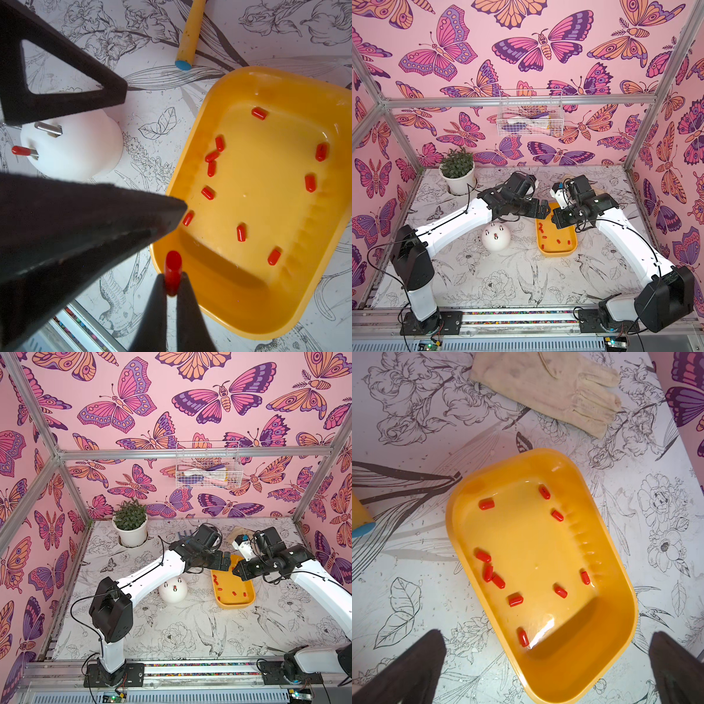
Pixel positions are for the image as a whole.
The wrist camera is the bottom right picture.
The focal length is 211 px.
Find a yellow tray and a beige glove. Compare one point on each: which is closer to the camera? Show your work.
Yellow tray: pixel (537, 541), depth: about 29.4 cm
Beige glove: pixel (550, 384), depth: about 33.6 cm
Depths: 29.4 < 33.6
Answer: yellow tray
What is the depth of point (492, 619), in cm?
19.7
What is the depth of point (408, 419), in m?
0.25
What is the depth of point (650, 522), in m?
0.39
